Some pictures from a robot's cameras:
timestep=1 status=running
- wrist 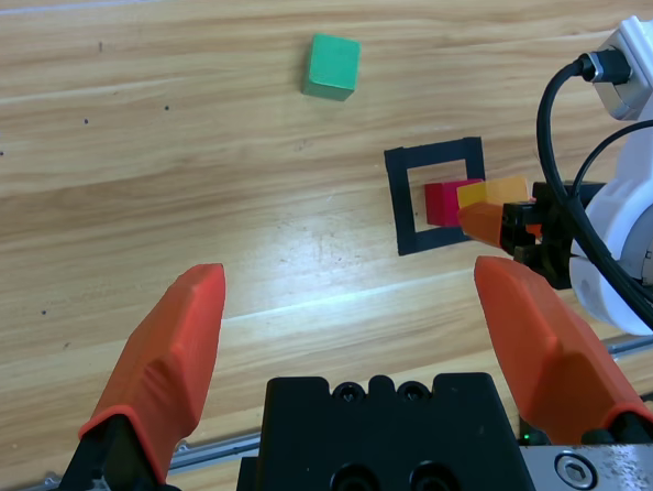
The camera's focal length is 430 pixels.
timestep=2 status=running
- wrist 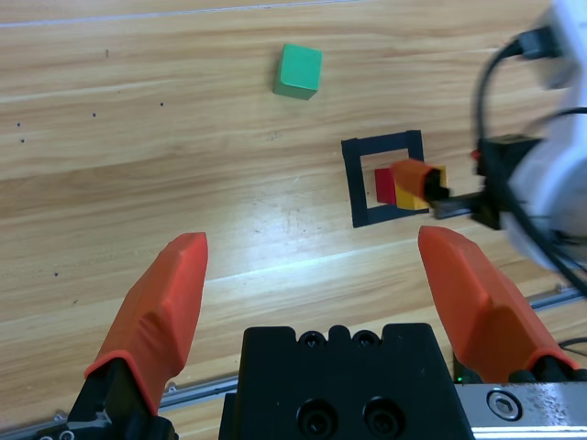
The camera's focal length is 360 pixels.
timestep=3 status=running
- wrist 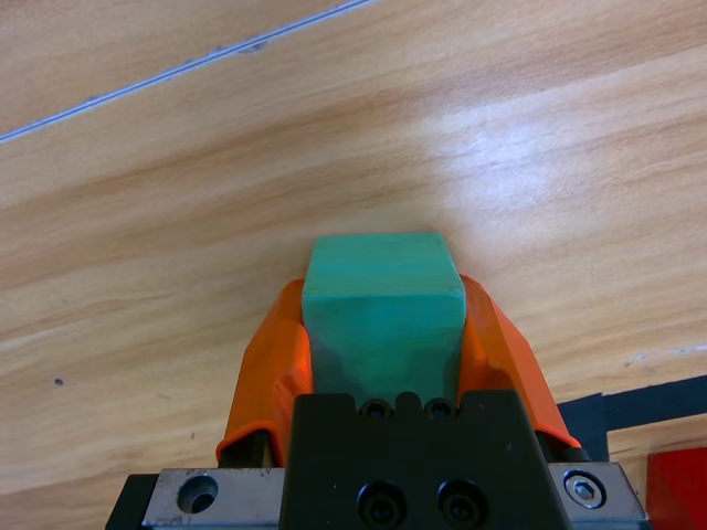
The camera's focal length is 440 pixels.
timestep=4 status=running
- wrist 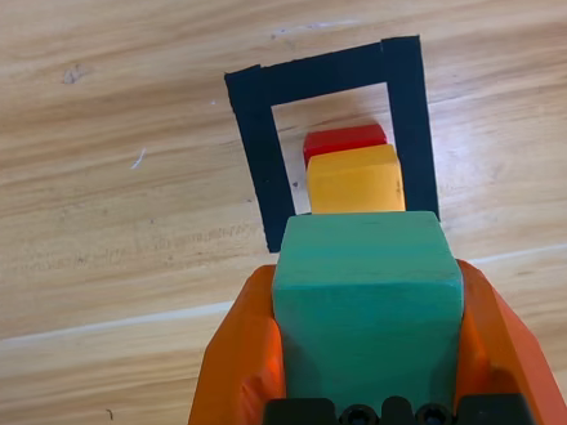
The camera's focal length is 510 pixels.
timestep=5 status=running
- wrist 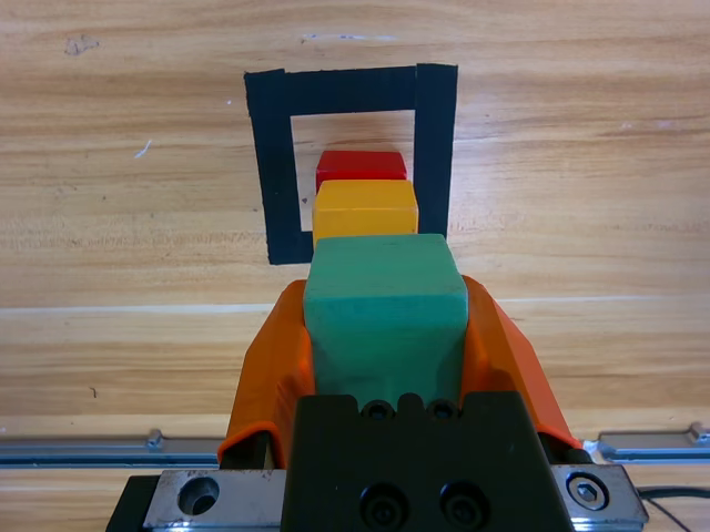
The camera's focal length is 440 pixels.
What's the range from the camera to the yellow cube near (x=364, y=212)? The yellow cube near (x=364, y=212) sits about 6.2in away.
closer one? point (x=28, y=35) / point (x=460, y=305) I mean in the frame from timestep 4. Point (x=460, y=305) is in front.
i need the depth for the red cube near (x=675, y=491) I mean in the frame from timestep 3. I'd say 6.8in.
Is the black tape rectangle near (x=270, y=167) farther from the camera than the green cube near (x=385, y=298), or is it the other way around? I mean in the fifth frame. It's the black tape rectangle.
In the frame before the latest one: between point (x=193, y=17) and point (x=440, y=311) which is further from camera Point (x=193, y=17), by depth.
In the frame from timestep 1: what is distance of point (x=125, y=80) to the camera I'd say 14.4in.
